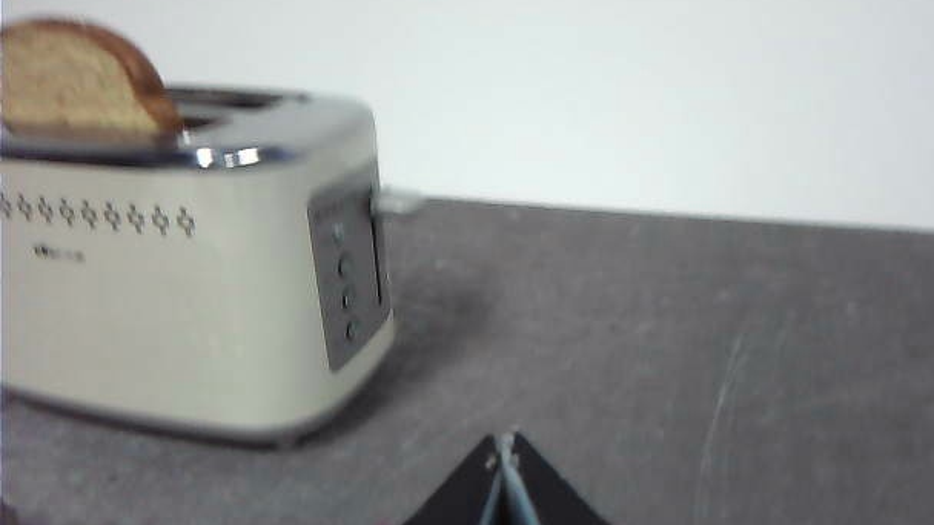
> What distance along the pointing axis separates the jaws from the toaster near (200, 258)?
8.7 in forward.
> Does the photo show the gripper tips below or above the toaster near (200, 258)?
Below.
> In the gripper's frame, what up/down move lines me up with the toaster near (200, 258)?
0.9 in down.
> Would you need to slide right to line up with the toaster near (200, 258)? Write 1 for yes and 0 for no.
0
